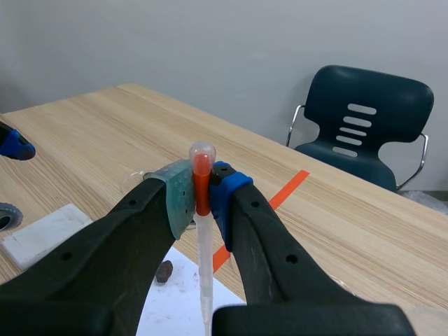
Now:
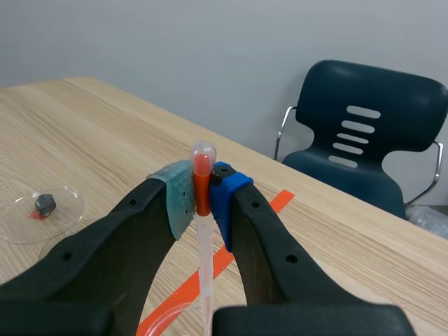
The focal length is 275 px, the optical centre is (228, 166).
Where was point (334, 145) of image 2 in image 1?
[337, 137]
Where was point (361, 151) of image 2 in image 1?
[360, 142]
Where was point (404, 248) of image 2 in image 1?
[384, 206]
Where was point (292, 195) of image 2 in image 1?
[308, 173]
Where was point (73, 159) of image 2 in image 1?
[152, 150]
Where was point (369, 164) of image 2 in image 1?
[367, 153]
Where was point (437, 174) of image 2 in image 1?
[422, 161]
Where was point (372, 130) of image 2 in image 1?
[369, 124]
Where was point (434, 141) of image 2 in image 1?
[421, 133]
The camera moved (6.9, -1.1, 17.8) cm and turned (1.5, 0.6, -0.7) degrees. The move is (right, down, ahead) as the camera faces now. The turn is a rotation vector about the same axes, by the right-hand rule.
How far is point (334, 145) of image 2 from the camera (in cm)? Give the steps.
Match in image 1: (337, 137)
Lens distortion: small
Without the rotation = (337, 137) rotated by (-1.5, -0.6, 0.7) degrees = (334, 146)
Disparity in y = 146 - 145 = 1 px, too small to triangulate
Depth: about 99.2 cm
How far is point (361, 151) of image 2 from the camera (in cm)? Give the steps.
Match in image 1: (360, 142)
Lens distortion: small
Without the rotation = (360, 142) rotated by (-1.5, -0.6, 0.7) degrees = (356, 151)
Disparity in x = 356 - 361 = -5 px, too small to triangulate
Depth: about 97.2 cm
